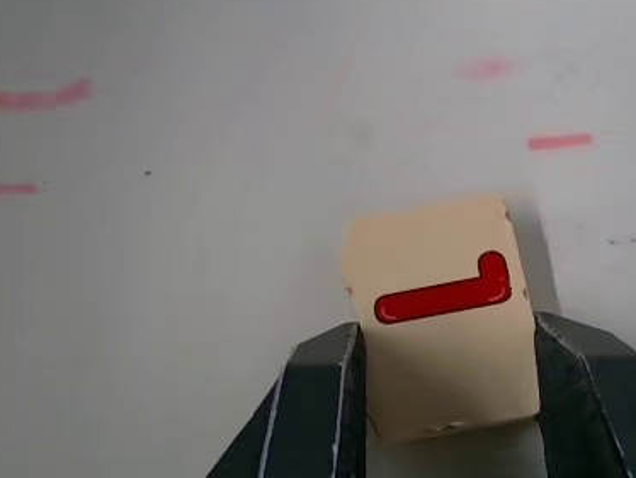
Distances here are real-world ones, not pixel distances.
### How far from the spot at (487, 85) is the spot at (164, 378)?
7.6 cm.

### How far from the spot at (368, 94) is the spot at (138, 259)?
5.0 cm.

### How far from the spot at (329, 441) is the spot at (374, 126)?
6.9 cm.

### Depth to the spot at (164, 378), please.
10.5 cm.

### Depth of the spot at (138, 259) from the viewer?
11.6 cm.

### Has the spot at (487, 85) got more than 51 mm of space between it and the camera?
Yes.

